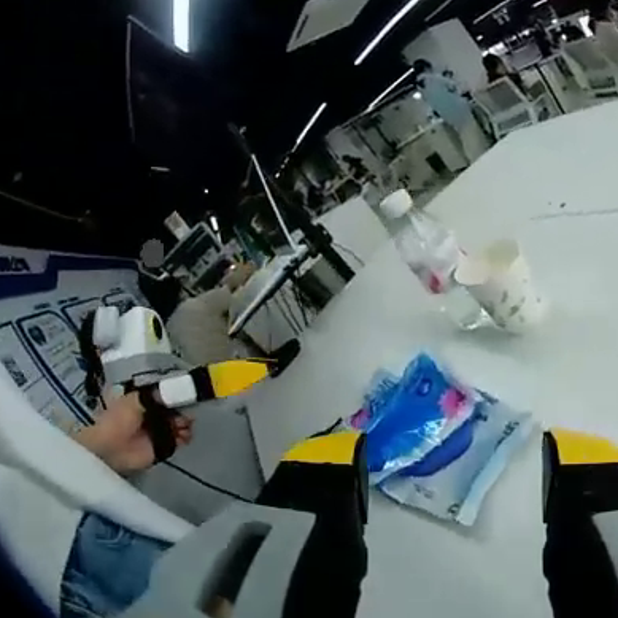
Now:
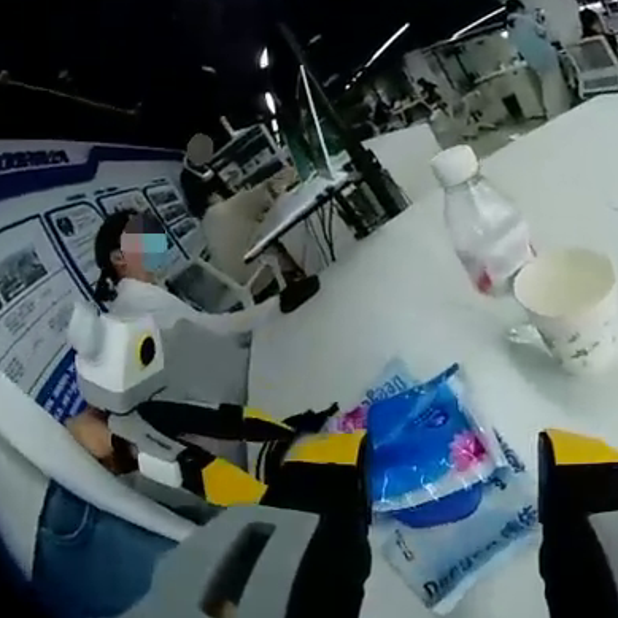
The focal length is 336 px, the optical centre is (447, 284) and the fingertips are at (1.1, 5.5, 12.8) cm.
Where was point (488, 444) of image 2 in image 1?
[466, 391]
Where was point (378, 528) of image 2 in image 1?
[399, 488]
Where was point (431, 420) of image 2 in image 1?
[419, 386]
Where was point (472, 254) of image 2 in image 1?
[420, 264]
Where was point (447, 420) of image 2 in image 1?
[431, 385]
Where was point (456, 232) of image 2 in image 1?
[405, 250]
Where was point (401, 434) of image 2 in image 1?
[397, 403]
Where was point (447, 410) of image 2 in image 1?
[429, 375]
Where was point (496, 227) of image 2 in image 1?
[434, 239]
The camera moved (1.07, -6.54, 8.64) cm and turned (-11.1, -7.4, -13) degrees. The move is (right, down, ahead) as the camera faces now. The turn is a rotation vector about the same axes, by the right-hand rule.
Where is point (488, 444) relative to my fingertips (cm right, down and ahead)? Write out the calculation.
Match in image 1: (466, 391)
Lens distortion: too large to triangulate
Depth ≈ 20.8 cm
Right of the camera ≈ 2.8 cm
Down from the camera ≈ 10.9 cm
From the fingertips = (right, down, depth) − fingertips = (2.8, 10.9, 20.8) − (1.1, 5.5, 12.8) = (1.7, 5.4, 8.0) cm
Between the fingers? no
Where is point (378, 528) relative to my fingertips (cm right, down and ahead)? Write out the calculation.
Match in image 1: (399, 488)
Lens distortion: too large to triangulate
Depth ≈ 19.5 cm
Right of the camera ≈ -5.0 cm
Down from the camera ≈ 18.0 cm
From the fingertips = (right, down, depth) − fingertips = (-5.0, 18.0, 19.5) − (1.1, 5.5, 12.8) = (-6.1, 12.5, 6.7) cm
Between the fingers? no
